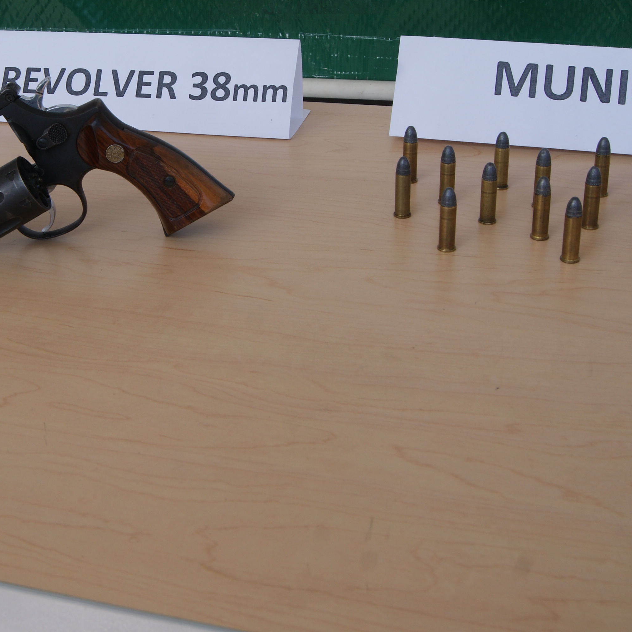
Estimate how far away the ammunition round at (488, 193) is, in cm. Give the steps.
Edge pixels: (490, 162), (486, 223)
Actual size ≈ 3.8 cm
Apparent size = sqrt((490 - 486)^2 + (223 - 162)^2) = 61 px
Focal length ≈ 1120 px
Distance = focal length * actual size / apparent size = 1120 * 3.8 / 61 = 69.8 cm
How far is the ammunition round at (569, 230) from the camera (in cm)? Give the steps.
Edge pixels: (575, 196), (569, 263)
Actual size ≈ 3.8 cm
Apparent size = sqrt((575 - 569)^2 + (263 - 196)^2) = 67 px
Distance = focal length * actual size / apparent size = 1120 * 3.8 / 67 = 63.5 cm
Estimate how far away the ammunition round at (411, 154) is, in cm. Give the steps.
Edge pixels: (412, 125), (412, 183)
Actual size ≈ 3.8 cm
Apparent size = 183 - 125 = 58 px
Distance = focal length * actual size / apparent size = 1120 * 3.8 / 58 = 73.4 cm
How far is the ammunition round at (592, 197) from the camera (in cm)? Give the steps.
Edge pixels: (594, 166), (589, 229)
Actual size ≈ 3.8 cm
Apparent size = sqrt((594 - 589)^2 + (229 - 166)^2) = 63 px
Distance = focal length * actual size / apparent size = 1120 * 3.8 / 63 = 67.6 cm
